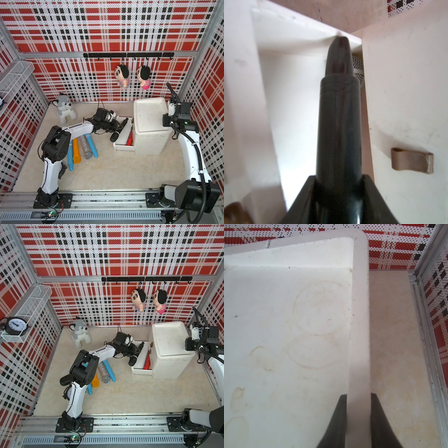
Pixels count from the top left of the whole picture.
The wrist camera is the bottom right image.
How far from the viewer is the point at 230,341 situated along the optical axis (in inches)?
5.76

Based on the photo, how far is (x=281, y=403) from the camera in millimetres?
115

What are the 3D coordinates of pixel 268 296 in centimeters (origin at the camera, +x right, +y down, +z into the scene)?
(-7.6, -4.3, 15.9)

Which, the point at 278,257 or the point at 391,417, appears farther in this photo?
the point at 391,417

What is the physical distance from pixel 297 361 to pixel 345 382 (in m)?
0.05

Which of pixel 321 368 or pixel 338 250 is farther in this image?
pixel 338 250

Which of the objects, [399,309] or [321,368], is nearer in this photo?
[321,368]

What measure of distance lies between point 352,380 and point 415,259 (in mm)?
543

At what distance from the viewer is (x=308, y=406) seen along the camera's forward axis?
11.1 centimetres

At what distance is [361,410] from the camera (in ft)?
0.25

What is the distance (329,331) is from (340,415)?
0.239 feet

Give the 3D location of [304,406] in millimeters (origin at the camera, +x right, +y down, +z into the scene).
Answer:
(-26, 55, 111)

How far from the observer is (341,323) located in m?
0.13

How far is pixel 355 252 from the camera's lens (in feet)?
0.40

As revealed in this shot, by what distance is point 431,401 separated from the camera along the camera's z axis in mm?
308

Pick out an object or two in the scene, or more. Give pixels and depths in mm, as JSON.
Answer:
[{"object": "white cabinet", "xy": [359, 321], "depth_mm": 99}]

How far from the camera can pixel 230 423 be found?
0.12 metres

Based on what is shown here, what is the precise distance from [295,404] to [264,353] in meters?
0.06
